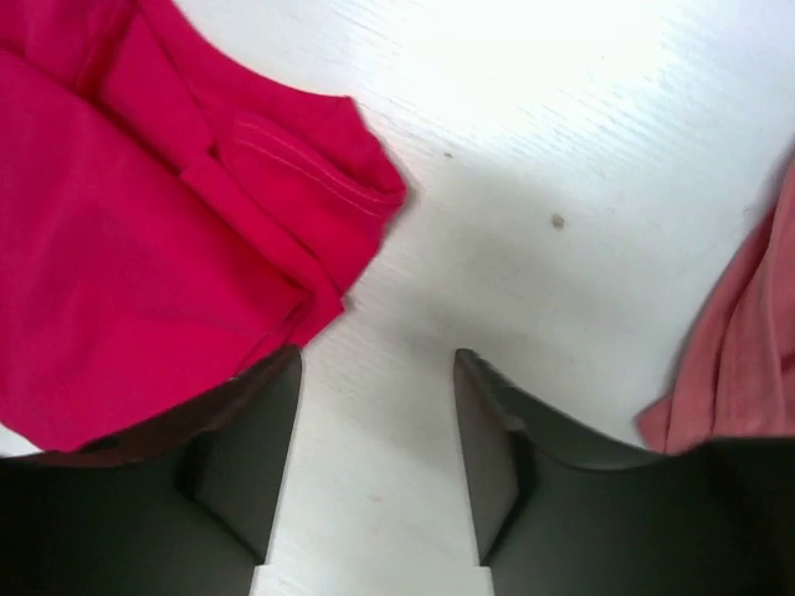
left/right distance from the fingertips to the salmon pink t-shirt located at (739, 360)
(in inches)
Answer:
Around 5.6 inches to the right.
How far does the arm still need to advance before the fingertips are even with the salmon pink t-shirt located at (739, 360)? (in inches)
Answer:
Estimated 0.9 inches.
